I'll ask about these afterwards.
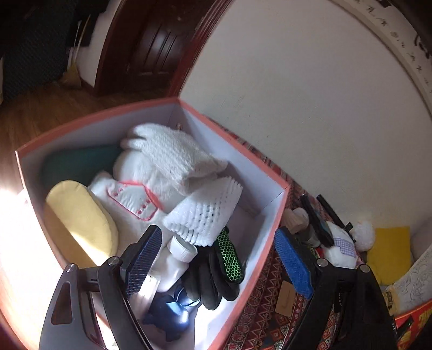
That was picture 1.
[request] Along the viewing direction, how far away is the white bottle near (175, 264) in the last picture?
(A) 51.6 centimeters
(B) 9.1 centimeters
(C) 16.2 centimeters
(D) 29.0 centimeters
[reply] C
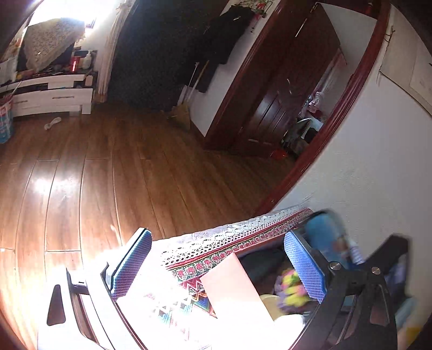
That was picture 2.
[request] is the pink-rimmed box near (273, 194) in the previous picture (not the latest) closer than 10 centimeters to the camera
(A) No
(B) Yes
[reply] A
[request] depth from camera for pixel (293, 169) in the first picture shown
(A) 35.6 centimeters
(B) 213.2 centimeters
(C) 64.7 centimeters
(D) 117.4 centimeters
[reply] C
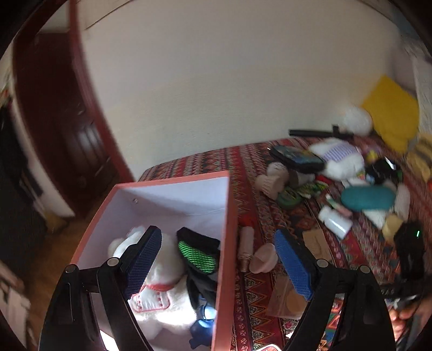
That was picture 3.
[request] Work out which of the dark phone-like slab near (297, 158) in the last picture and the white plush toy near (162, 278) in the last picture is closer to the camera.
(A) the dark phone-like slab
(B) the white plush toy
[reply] B
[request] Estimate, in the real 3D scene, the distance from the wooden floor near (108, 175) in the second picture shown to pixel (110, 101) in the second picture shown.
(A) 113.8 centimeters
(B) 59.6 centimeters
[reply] A
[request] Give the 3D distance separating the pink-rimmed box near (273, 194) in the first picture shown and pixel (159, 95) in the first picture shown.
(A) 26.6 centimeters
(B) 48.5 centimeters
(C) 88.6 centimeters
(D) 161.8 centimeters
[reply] D
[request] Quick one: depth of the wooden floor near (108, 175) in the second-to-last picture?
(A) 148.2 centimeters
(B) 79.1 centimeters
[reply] B
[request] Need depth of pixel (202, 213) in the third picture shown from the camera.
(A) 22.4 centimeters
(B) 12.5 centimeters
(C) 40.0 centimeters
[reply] C
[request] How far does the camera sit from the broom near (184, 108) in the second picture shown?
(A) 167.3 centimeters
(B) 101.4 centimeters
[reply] A
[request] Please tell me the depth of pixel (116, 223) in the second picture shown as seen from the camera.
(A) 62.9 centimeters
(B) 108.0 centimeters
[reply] A
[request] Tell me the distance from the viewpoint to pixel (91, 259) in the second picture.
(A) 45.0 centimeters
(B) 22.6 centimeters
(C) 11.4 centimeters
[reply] A
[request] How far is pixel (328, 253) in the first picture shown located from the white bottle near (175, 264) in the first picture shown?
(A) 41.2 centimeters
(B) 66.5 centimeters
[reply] A
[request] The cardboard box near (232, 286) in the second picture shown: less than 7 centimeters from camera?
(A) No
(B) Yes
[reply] A
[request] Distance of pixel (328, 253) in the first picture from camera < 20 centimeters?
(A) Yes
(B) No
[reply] B
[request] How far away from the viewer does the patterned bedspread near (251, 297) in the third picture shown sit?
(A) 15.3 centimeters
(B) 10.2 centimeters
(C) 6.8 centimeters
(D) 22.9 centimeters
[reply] D
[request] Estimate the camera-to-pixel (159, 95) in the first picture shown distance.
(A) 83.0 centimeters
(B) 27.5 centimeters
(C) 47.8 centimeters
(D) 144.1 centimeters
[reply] D
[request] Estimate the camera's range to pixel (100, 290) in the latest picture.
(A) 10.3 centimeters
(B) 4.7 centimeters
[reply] B
